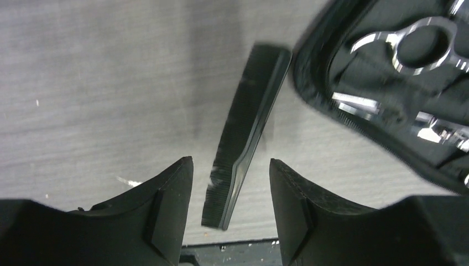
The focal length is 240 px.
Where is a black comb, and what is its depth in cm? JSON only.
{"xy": [267, 65], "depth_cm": 12.4}
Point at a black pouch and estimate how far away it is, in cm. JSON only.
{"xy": [422, 100], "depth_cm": 12.8}
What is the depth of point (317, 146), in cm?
16.0
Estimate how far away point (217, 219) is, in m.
0.213
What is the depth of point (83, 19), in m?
0.110
